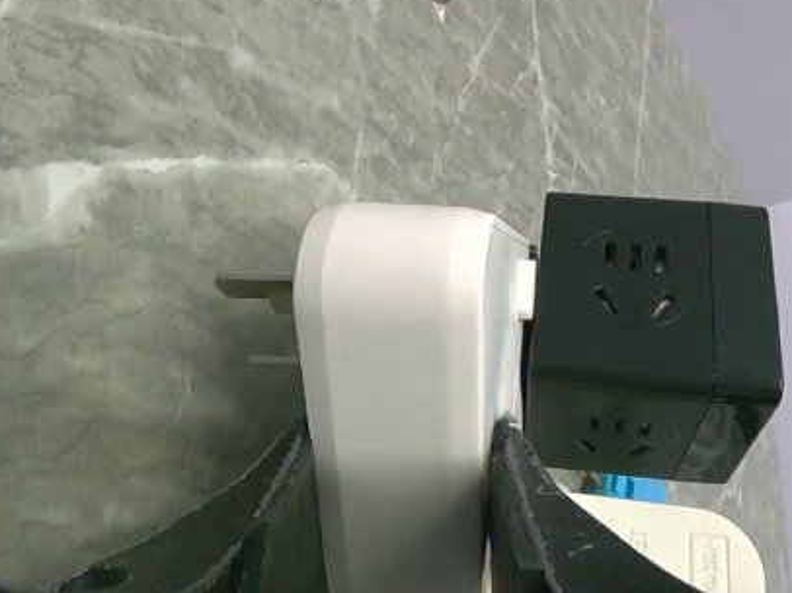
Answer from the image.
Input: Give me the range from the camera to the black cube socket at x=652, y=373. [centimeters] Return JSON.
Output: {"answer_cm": 17.7}
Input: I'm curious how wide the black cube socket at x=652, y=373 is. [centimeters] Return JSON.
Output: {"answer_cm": 5.8}
